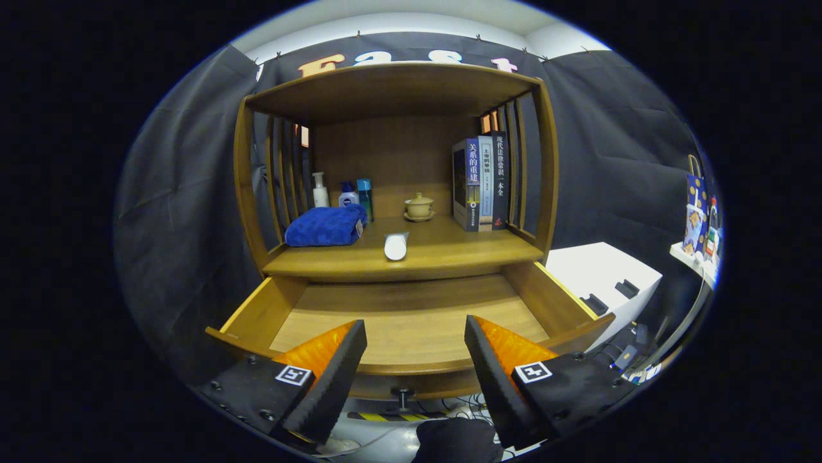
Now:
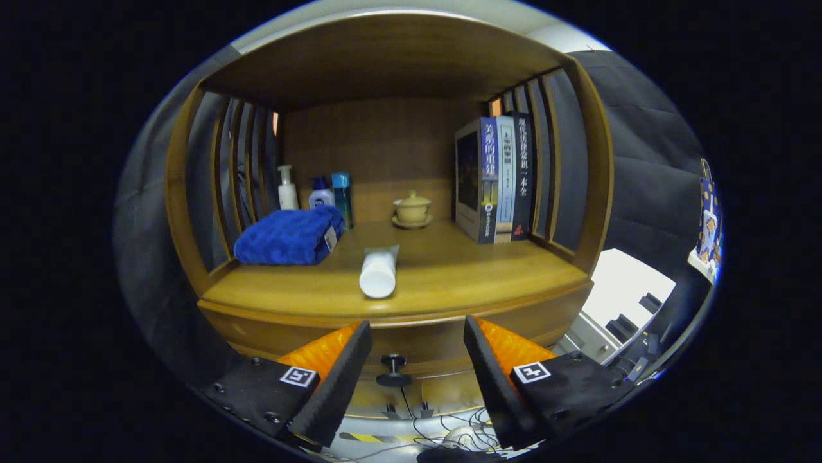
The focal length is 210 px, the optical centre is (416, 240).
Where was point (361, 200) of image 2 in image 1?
[380, 199]
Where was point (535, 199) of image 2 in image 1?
[510, 197]
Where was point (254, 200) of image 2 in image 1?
[296, 200]
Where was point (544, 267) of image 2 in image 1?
[511, 246]
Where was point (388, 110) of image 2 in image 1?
[399, 127]
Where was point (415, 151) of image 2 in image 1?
[422, 161]
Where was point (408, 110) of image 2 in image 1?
[415, 127]
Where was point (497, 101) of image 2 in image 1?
[487, 117]
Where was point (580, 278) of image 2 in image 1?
[538, 255]
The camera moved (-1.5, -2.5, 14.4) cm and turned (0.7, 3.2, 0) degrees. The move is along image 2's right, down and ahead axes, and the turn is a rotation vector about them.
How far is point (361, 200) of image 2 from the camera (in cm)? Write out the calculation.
Same point in image 1: (380, 199)
Lens distortion: small
With the camera's turn undone = (380, 199) rotated by (-0.7, -3.2, 0) degrees = (368, 201)
Parallax in x = 368 - 361 = 7 px, too small to triangulate
Depth ~ 52.3 cm
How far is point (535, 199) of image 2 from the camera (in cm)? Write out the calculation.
Same point in image 1: (510, 197)
Lens distortion: too large to triangulate
Depth ~ 33.2 cm
